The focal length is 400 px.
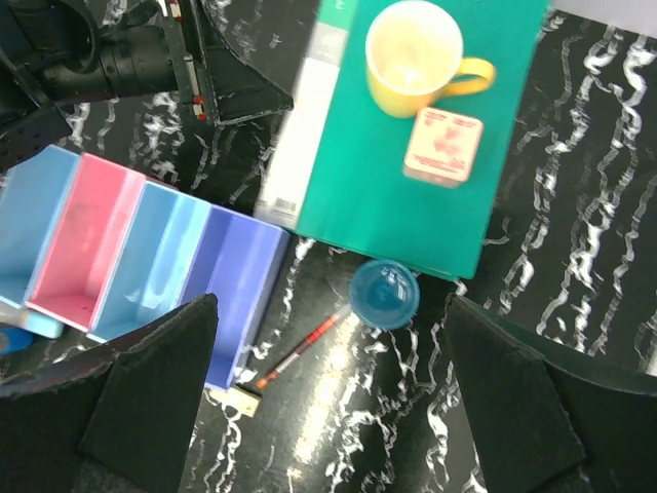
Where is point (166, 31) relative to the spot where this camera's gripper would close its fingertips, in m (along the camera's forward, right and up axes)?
(0.174, -0.133, 0.197)

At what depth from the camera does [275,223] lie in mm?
453

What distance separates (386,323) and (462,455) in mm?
185

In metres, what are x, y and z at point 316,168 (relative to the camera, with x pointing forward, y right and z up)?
(0.452, -0.018, 0.092)

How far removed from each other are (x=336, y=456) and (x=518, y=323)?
246mm

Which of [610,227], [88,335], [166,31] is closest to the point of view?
[166,31]

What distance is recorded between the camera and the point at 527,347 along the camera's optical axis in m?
0.092

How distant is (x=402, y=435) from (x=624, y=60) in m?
0.470

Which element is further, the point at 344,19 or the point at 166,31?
the point at 344,19

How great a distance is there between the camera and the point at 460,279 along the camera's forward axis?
0.435m

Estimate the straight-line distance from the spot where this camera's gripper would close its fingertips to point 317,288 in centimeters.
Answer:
30.3

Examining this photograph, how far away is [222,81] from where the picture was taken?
1.155 ft

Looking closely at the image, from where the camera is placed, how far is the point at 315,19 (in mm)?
464

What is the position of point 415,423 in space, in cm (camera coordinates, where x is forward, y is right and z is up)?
(43.4, 9.0, -18.7)

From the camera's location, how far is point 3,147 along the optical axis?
30.5 cm

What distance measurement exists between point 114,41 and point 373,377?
0.400 meters

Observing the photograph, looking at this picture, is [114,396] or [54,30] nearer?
[114,396]

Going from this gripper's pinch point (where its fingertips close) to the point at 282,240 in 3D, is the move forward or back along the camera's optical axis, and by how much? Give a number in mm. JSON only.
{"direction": "forward", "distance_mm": 272}

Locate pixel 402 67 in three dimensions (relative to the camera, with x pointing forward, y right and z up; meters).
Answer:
(0.413, 0.073, 0.190)

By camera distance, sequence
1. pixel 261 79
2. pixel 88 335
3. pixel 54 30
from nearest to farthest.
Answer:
1. pixel 54 30
2. pixel 261 79
3. pixel 88 335

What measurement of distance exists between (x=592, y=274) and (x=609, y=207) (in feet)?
0.240

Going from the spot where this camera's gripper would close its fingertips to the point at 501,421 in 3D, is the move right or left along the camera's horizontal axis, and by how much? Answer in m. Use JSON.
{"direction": "right", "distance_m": 0.044}

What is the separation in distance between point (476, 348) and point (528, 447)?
3.3cm

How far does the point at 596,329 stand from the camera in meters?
0.418

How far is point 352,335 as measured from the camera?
445mm

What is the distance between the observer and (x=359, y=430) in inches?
17.31

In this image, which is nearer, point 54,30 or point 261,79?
point 54,30
